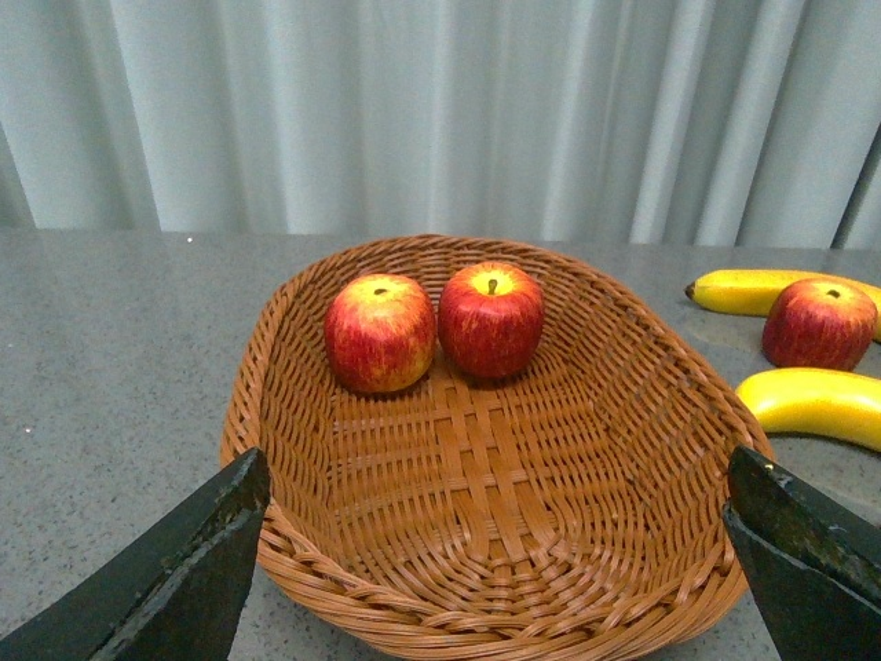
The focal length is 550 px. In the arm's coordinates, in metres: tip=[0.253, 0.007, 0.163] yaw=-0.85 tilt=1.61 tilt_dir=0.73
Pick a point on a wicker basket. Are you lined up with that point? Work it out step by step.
Wicker basket: at (530, 515)
Going straight down, the gripper lands: below the picture
Error right in the picture ≈ 0.040 m
Error up in the picture ≈ 0.115 m
Picture right, in the arm's axes = (cos(yaw), sin(yaw)) = (cos(-0.85), sin(-0.85)) = (0.660, -0.751)
Picture up, in the arm's axes = (-sin(yaw), cos(yaw)) = (0.751, 0.660)
Move = error right × picture right + error up × picture up = 0.040 × (0.660, -0.751) + 0.115 × (0.751, 0.660) = (0.113, 0.046) m
Goal = tip + move = (0.253, 0.007) + (0.113, 0.046) = (0.366, 0.053) m
Length of the move = √(0.113² + 0.046²) = 0.122 m
Lined up (within 0.02 m)? 0.122 ≥ 0.02, so no
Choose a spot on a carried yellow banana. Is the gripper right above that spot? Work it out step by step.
Carried yellow banana: at (730, 289)
Going straight down, the gripper lands: below the picture
Error right in the picture ≈ 0.245 m
Error up in the picture ≈ 0.358 m
Picture right, in the arm's axes = (cos(yaw), sin(yaw)) = (cos(-0.85), sin(-0.85)) = (0.660, -0.751)
Picture up, in the arm's axes = (-sin(yaw), cos(yaw)) = (0.751, 0.660)
Move = error right × picture right + error up × picture up = 0.245 × (0.660, -0.751) + 0.358 × (0.751, 0.660) = (0.431, 0.052) m
Goal = tip + move = (0.253, 0.007) + (0.431, 0.052) = (0.684, 0.059) m
Length of the move = √(0.431² + 0.052²) = 0.434 m
Lined up (within 0.02 m)? 0.434 ≥ 0.02, so no
